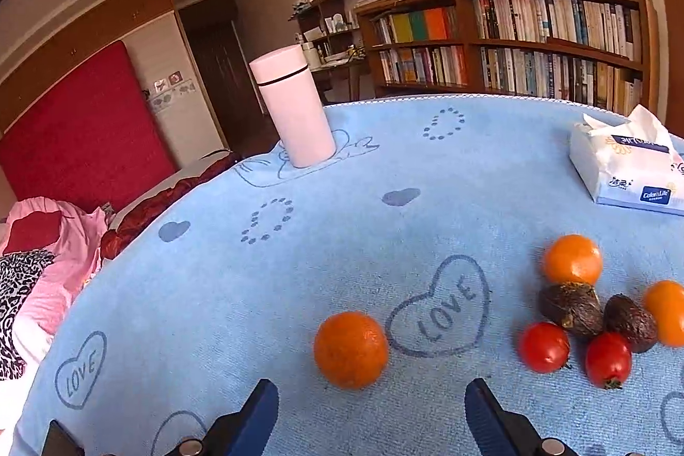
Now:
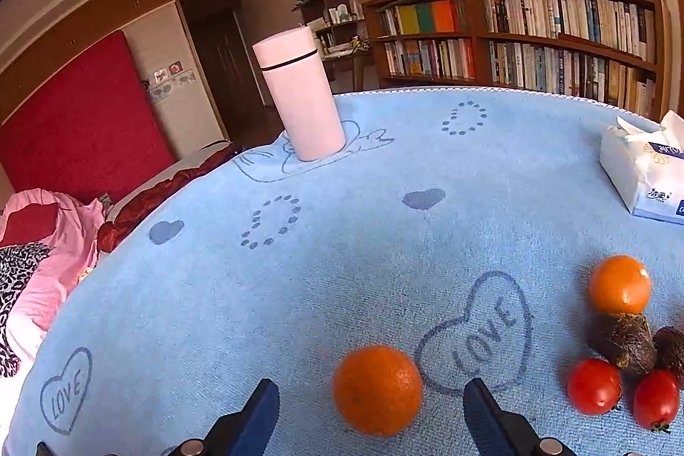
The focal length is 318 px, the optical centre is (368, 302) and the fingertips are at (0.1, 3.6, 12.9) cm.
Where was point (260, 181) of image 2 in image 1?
[258, 186]
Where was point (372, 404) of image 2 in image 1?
[344, 356]
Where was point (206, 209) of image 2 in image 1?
[208, 215]
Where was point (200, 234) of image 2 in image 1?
[203, 237]
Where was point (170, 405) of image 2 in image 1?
[176, 376]
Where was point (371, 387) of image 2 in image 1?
[342, 342]
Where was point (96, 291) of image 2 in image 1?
[109, 284]
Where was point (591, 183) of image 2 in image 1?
[560, 178]
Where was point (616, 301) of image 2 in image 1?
[565, 272]
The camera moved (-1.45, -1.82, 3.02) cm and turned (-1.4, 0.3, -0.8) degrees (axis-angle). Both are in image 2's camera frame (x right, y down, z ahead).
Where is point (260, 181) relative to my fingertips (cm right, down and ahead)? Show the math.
In image 1: (258, 186)
Lens distortion: too large to triangulate
Estimated depth ≈ 30.5 cm
Right of the camera ≈ -11.4 cm
Down from the camera ≈ -12.8 cm
From the fingertips = (right, down, depth) - fingertips = (-11.4, -12.8, 30.5) - (0.1, 3.6, 12.9) = (-11.5, -16.4, 17.6) cm
If I closed now, would that point be between the fingertips? no
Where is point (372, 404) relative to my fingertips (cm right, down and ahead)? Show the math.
In image 1: (344, 356)
Lens distortion: small
With the camera's turn undone = (344, 356) rotated by (1.4, -0.3, 0.8) degrees = (342, 348)
Parallax in y = 348 - 404 = -56 px
Pixels from centre = 348 - 302 = 46 px
Depth = (focal length * move down - pixels from centre * move ahead) / parallax = (318 * (-1.82) - 46 * 3.02) / (-56) = (-578.76 - 138.92) / (-56) = -717.68 / (-56) = 12.8 cm
Right of the camera = (x - centre x) * depth / focal length = (372 - 368) * 12.8 / 318 = 0.2 cm
Down from the camera = (y - centre y) * depth / focal length = (404 - 302) * 12.8 / 318 = 4.1 cm
From the fingertips = (right, down, depth) - fingertips = (0.2, 4.1, 12.8) - (0.1, 3.6, 12.9) = (0.1, 0.5, -0.1) cm
If I closed now, would that point be between the fingertips? yes
